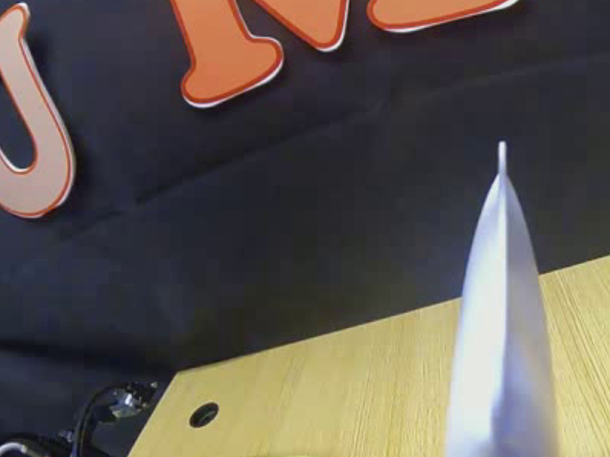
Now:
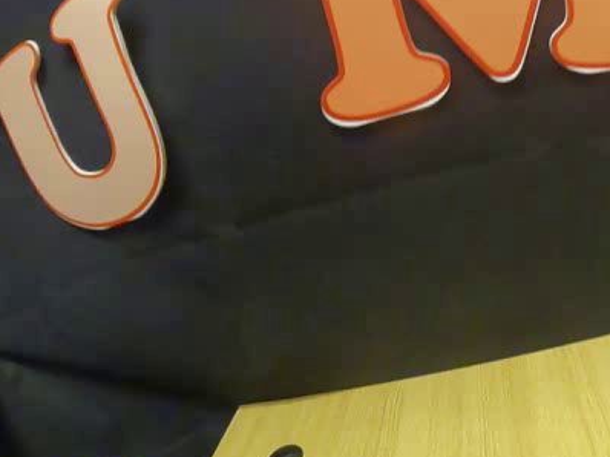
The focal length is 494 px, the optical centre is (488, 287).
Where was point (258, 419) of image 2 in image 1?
[188, 382]
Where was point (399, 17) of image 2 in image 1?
[233, 9]
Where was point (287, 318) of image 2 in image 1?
[192, 284]
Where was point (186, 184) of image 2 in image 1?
[93, 171]
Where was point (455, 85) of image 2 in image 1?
[288, 60]
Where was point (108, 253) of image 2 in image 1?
[43, 238]
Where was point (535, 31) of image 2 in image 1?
[352, 2]
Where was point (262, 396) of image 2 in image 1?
[193, 362]
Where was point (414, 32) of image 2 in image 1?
[247, 20]
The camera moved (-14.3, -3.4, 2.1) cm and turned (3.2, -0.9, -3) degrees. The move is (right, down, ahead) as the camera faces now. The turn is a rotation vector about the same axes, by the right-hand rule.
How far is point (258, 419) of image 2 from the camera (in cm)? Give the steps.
In image 1: (188, 382)
Lens distortion: too large to triangulate
Depth by eye ≈ 66.4 cm
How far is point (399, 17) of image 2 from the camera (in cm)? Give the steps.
In image 1: (233, 9)
Lens distortion: too large to triangulate
Depth by eye ≈ 35.0 cm
